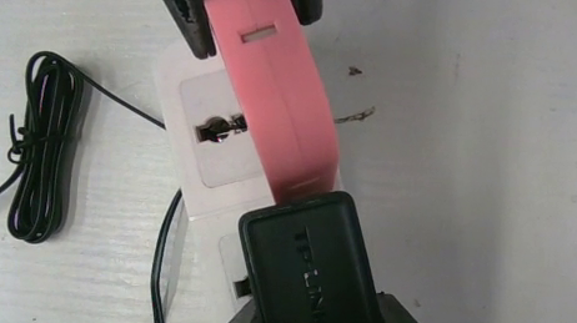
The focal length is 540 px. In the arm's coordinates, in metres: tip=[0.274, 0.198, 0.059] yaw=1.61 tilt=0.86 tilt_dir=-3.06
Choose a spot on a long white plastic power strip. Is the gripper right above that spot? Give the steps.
Long white plastic power strip: pixel (205, 125)
Going straight down, the gripper lands at: (325, 305)
Error right in the image ≈ -0.038 m
Error up in the image ≈ 0.054 m
Image right, in the arm's axes = (cos(yaw), sin(yaw)) = (cos(1.61), sin(1.61)) = (-0.039, 0.999)
Image up, in the arm's axes = (-sin(yaw), cos(yaw)) = (-0.999, -0.039)
Move = error right · image right + error up · image up = -0.038 · (-0.039, 0.999) + 0.054 · (-0.999, -0.039) = (-0.052, -0.040) m
Goal = tip + move = (0.274, 0.198) + (-0.052, -0.040) = (0.222, 0.158) m
Length of the move = √((-0.052)² + (-0.040)²) = 0.066 m
Lined up (within 0.02 m)? 0.066 ≥ 0.02, so no
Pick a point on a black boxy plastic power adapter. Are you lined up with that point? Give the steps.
Black boxy plastic power adapter: pixel (309, 267)
Going straight down, the gripper lands at: (325, 305)
Error right in the image ≈ -0.002 m
Error up in the image ≈ 0.012 m
Image right, in the arm's axes = (cos(yaw), sin(yaw)) = (cos(1.61), sin(1.61)) = (-0.039, 0.999)
Image up, in the arm's axes = (-sin(yaw), cos(yaw)) = (-0.999, -0.039)
Move = error right · image right + error up · image up = -0.002 · (-0.039, 0.999) + 0.012 · (-0.999, -0.039) = (-0.012, -0.002) m
Goal = tip + move = (0.274, 0.198) + (-0.012, -0.002) = (0.262, 0.196) m
Length of the move = √((-0.012)² + (-0.002)²) = 0.012 m
Lined up (within 0.02 m)? 0.012 < 0.02, so yes
